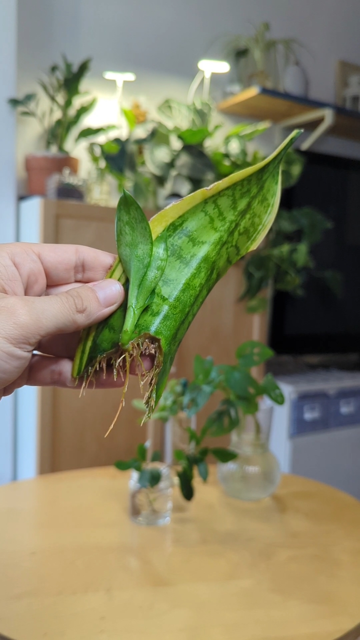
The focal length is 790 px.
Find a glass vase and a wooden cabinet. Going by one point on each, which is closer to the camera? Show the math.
Glass vase: pixel (251, 459), depth ≈ 134.2 cm
Wooden cabinet: pixel (91, 414), depth ≈ 201.8 cm
Depths: 134.2 < 201.8
Closer to the camera: glass vase
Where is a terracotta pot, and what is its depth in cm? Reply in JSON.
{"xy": [46, 169], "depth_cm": 212.2}
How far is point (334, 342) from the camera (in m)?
2.726
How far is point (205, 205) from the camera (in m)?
0.909
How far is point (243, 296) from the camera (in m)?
2.251
